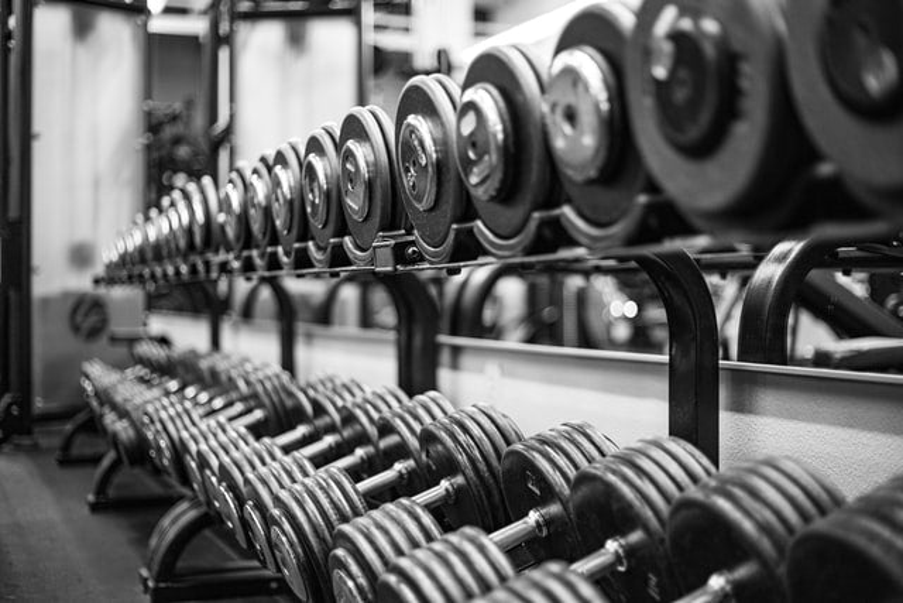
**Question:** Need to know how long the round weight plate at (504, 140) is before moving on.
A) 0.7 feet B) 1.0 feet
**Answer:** A)

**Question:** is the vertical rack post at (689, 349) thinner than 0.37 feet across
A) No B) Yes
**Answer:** B)

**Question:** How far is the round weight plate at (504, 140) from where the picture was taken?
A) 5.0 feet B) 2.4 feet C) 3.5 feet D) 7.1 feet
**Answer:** A)

